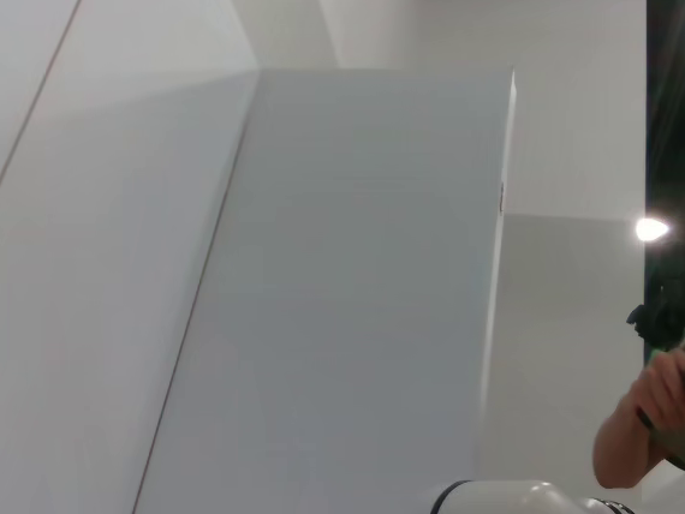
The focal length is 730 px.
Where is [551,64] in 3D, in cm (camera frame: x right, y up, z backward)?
(64.1, 59.4, -227.4)

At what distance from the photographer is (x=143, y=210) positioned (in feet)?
2.67

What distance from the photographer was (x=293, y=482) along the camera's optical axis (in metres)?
0.80

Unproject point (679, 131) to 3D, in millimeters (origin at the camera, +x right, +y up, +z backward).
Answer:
(1934, 721, -4248)

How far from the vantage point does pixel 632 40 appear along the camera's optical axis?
2254mm

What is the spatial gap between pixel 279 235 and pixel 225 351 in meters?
0.17

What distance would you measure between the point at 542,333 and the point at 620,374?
206 mm

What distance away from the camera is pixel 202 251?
95.0cm

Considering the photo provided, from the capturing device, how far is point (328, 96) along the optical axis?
1.08 metres

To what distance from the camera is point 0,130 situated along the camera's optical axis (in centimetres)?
60.6

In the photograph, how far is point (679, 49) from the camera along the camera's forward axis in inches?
149.98

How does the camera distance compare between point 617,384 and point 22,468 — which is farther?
point 617,384

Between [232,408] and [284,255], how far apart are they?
210 millimetres

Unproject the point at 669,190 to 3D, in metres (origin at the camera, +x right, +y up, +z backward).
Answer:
(2.072, 0.422, -4.675)

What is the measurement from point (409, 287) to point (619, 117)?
4.902 ft

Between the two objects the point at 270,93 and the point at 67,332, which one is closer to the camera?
the point at 67,332

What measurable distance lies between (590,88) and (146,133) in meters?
1.72

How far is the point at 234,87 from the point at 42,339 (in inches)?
19.90

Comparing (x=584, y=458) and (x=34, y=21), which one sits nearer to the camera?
(x=34, y=21)

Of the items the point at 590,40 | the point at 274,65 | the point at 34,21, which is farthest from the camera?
the point at 590,40

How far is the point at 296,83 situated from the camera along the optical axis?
3.628ft

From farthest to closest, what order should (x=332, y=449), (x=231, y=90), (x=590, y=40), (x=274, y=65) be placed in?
(x=590, y=40) > (x=274, y=65) > (x=231, y=90) > (x=332, y=449)

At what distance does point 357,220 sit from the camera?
3.151ft
